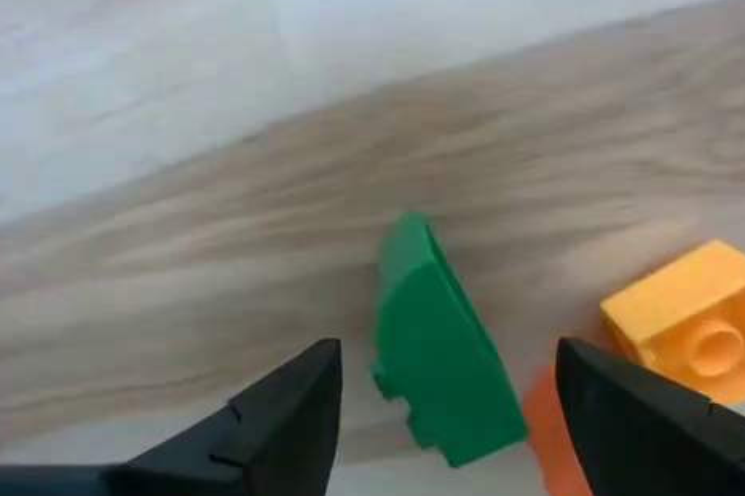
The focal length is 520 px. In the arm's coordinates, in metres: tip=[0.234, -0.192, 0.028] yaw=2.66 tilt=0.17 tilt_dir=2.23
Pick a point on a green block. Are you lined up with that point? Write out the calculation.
Green block: pixel (434, 342)
Where the gripper would land: (448, 364)
Offset right in the image ≈ -0.004 m
Offset up in the image ≈ 0.009 m
Image right, in the arm's axes = (cos(yaw), sin(yaw)) = (cos(2.66), sin(2.66)) = (-0.886, 0.463)
Image up, in the arm's axes = (-sin(yaw), cos(yaw)) = (-0.463, -0.886)
Move = offset right × image right + offset up × image up = -0.004 × (-0.886, 0.463) + 0.009 × (-0.463, -0.886) = (-0.001, -0.010) m
Target = tip + move = (0.234, -0.192) + (-0.001, -0.010) = (0.233, -0.202) m
Distance to move = √((-0.001)² + (-0.010)²) = 0.010 m
Lined up (within 0.02 m)? 0.010 < 0.02, so yes
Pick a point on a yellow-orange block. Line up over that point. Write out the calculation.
Yellow-orange block: pixel (707, 327)
Where the gripper would land: (448, 364)
Offset right in the image ≈ 0.061 m
Offset up in the image ≈ 0.004 m
Image right, in the arm's axes = (cos(yaw), sin(yaw)) = (cos(2.66), sin(2.66)) = (-0.886, 0.463)
Image up, in the arm's axes = (-sin(yaw), cos(yaw)) = (-0.463, -0.886)
Move = offset right × image right + offset up × image up = 0.061 × (-0.886, 0.463) + 0.004 × (-0.463, -0.886) = (-0.056, 0.025) m
Target = tip + move = (0.234, -0.192) + (-0.056, 0.025) = (0.178, -0.167) m
Distance to move = √((-0.056)² + 0.025²) = 0.061 m
Lined up before the move (within 0.02 m)? 0.061 ≥ 0.02, so no
